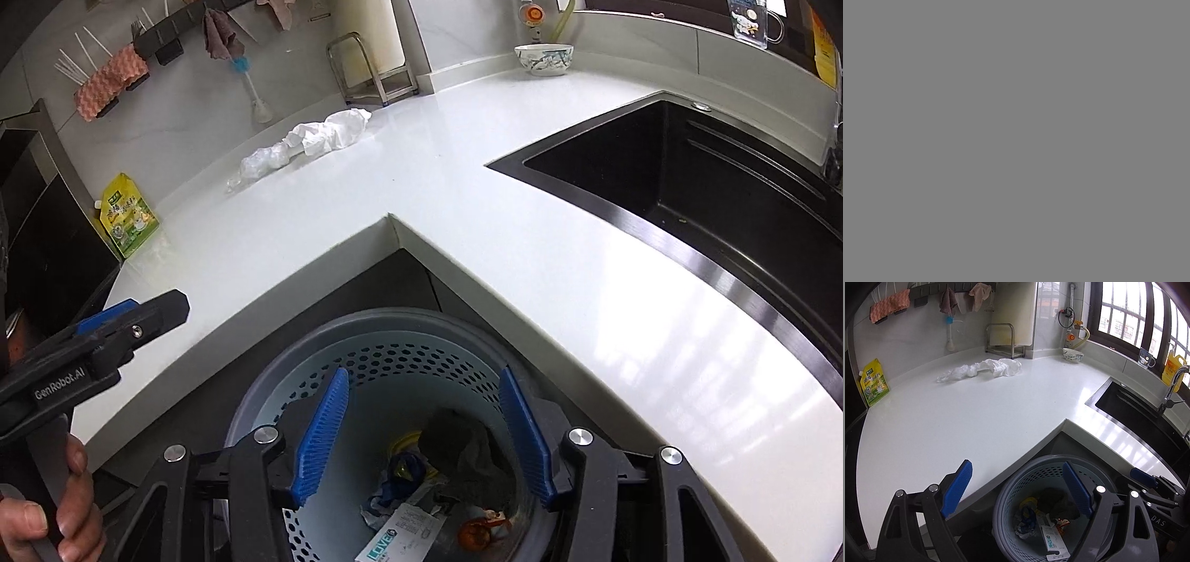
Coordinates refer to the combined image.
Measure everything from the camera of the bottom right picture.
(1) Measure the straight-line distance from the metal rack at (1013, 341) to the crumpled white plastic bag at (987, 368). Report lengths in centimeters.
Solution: Around 21.1 cm.
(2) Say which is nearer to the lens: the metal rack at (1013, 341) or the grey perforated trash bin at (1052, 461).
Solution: The grey perforated trash bin sits closer.
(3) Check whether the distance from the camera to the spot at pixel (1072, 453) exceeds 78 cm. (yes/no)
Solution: no
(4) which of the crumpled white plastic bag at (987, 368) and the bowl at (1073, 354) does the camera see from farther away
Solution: The bowl is more distant.
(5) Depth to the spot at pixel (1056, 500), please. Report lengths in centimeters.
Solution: That's 35.3 cm.
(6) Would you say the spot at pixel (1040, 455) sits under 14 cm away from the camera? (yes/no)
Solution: no
